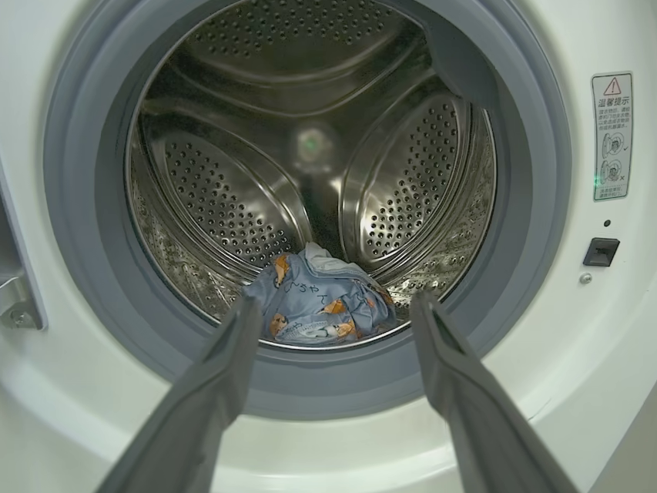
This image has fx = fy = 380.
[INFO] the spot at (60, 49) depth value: 0.19 m.
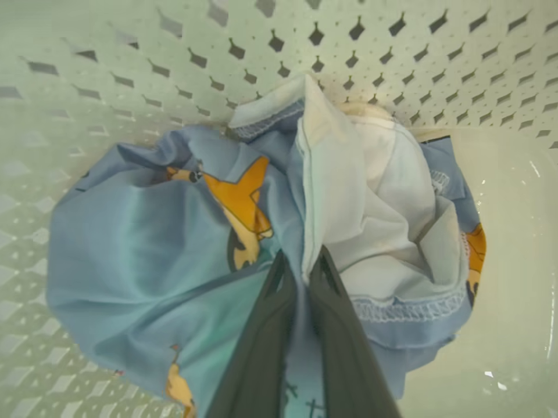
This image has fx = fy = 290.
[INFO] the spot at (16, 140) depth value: 0.09 m.
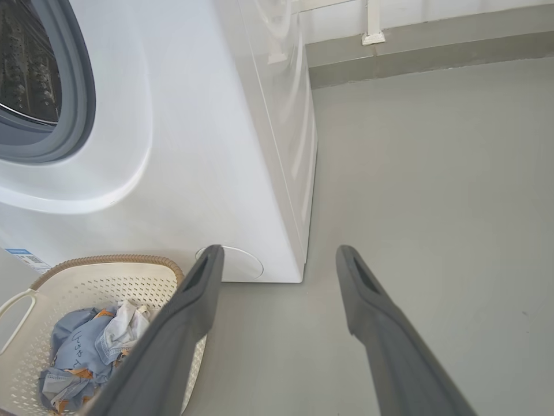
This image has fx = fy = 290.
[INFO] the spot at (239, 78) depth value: 0.22 m.
